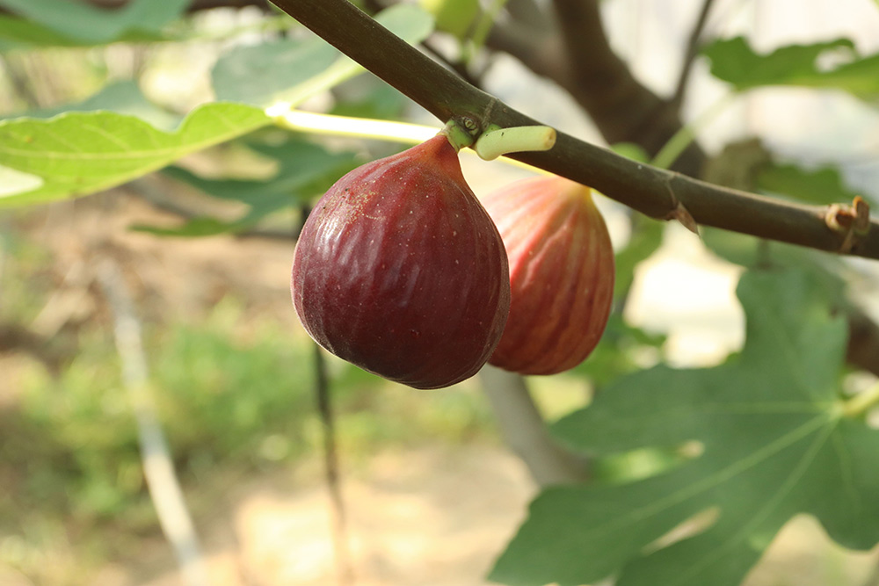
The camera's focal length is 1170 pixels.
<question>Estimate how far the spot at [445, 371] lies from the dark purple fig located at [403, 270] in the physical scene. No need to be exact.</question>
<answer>They're about 3 cm apart.</answer>
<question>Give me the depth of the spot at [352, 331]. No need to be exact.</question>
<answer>28 cm or so.</answer>
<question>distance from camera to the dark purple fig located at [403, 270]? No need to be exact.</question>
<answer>Roughly 27 cm.</answer>
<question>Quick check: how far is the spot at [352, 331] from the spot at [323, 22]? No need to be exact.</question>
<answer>7 cm or so.</answer>
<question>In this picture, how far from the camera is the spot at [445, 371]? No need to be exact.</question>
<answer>About 28 cm.</answer>
